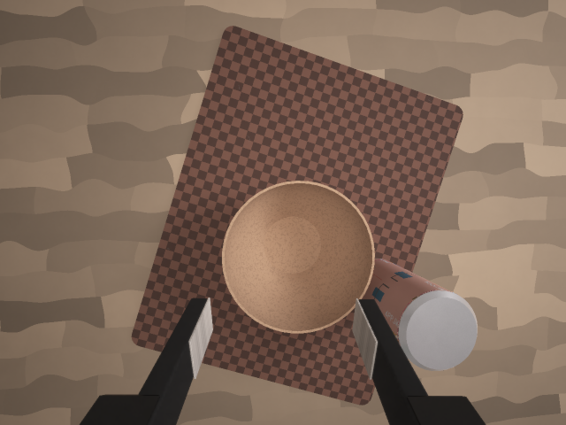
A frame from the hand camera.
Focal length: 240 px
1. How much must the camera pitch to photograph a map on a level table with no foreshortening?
4 degrees.
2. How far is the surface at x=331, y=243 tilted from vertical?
40 degrees.
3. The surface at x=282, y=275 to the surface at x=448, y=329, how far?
16.9 cm.
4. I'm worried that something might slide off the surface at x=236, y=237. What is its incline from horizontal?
70 degrees.
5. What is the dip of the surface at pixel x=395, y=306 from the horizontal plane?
90 degrees.
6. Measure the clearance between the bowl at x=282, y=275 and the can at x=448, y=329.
1.3 cm.
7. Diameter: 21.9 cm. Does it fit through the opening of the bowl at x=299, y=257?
No.
